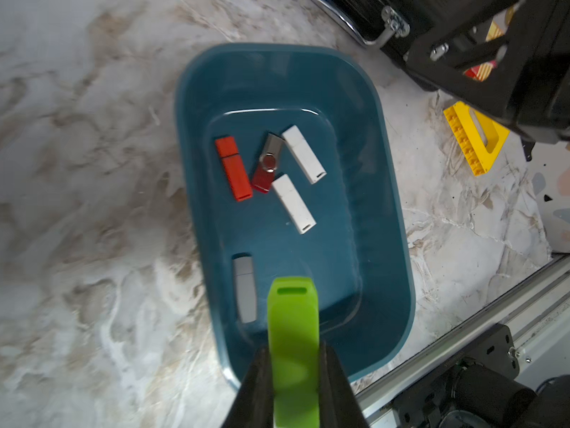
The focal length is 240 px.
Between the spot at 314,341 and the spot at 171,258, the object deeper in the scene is the spot at 171,258.
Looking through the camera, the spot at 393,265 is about 219 mm away.
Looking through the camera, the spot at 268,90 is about 222 mm away.
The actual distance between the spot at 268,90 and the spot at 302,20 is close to 108 mm.
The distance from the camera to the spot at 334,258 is 250 mm.
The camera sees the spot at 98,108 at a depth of 206 mm.
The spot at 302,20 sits 266 mm from the camera.
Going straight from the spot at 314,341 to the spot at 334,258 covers 174 mm.
